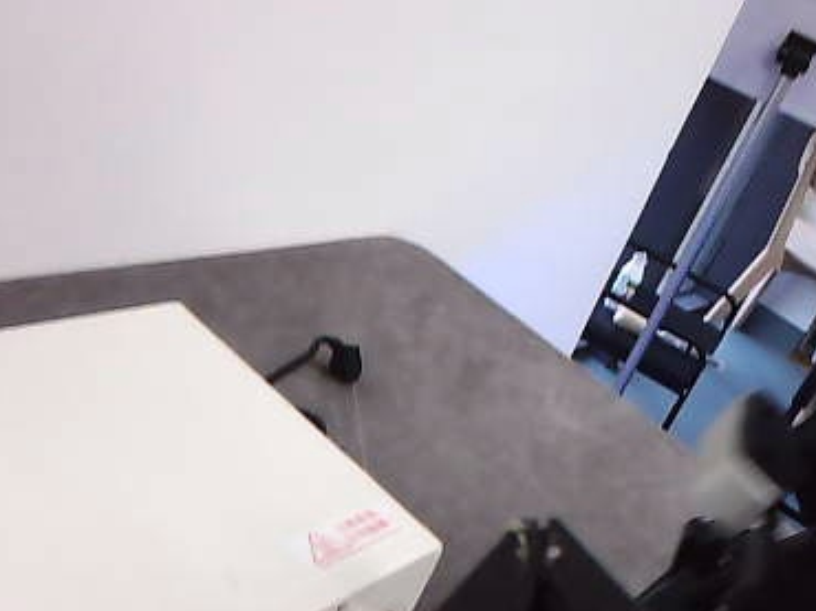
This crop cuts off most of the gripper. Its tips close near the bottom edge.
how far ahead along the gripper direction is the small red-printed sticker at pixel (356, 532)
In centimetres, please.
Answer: Approximately 27.4 cm.
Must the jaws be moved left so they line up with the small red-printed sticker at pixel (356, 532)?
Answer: Yes
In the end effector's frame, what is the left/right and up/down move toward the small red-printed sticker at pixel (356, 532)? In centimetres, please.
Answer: Left by 8.0 cm and down by 15.5 cm.
